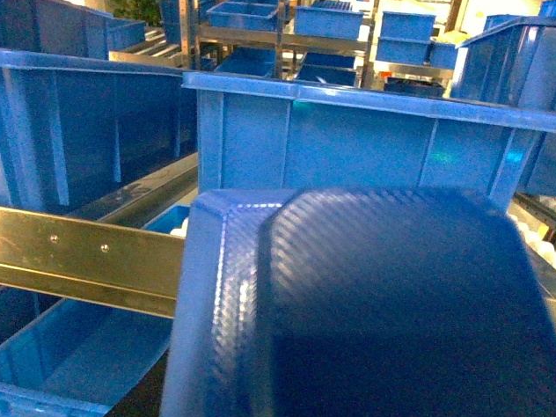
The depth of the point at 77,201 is 40 centimetres.
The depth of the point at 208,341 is 6 centimetres.
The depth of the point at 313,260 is 6 centimetres.
